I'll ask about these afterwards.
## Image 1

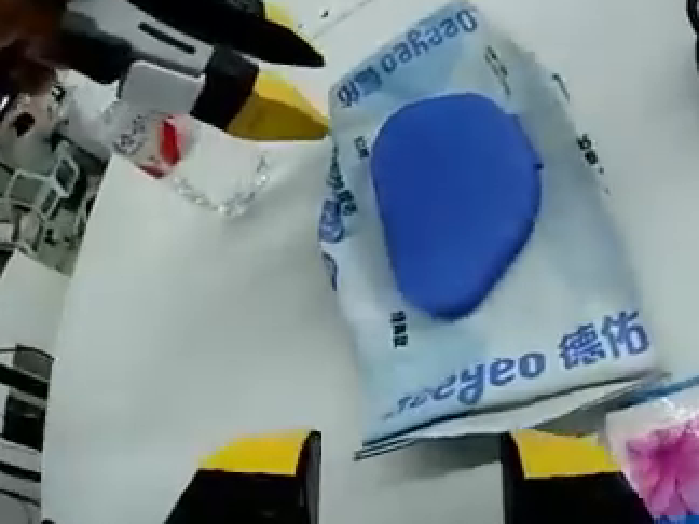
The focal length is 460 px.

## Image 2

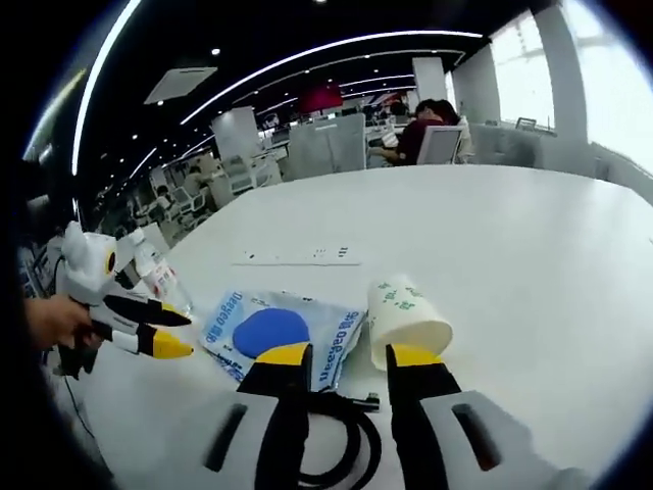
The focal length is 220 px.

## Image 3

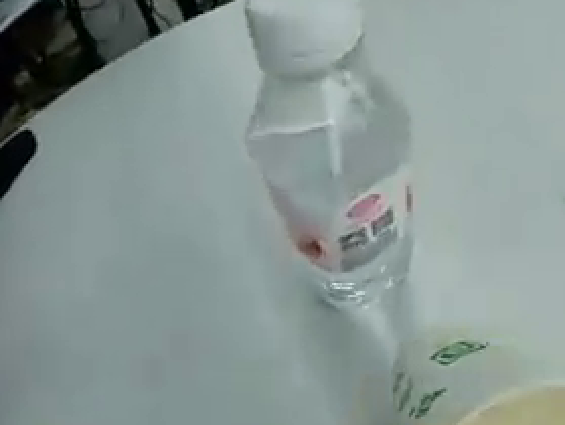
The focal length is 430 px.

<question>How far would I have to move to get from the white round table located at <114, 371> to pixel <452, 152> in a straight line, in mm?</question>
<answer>290 millimeters.</answer>
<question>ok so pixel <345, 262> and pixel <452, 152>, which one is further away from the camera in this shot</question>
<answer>Pixel <452, 152>.</answer>
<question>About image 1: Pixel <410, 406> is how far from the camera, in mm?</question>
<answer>161 millimeters.</answer>
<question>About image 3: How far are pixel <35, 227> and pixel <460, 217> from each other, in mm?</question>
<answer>389 millimeters.</answer>
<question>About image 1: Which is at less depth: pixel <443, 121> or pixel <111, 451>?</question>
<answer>Pixel <443, 121>.</answer>
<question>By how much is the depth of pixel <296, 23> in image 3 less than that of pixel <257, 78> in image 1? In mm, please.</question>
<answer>71 millimeters.</answer>
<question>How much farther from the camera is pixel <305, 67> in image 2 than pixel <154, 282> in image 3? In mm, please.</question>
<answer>3422 millimeters.</answer>
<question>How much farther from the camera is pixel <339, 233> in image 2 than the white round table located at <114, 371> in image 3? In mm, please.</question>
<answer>183 millimeters.</answer>
